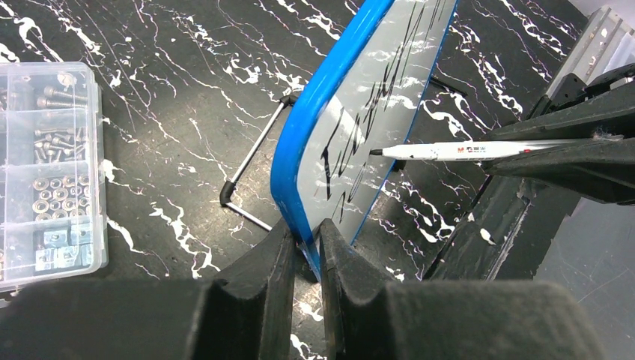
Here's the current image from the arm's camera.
> After giving the photo a quarter turn to the right, is the gripper above or below the white marker near (468, 150)?
Above.
> Would the white marker near (468, 150) have to move rightward in the picture to reach its centre?
No.
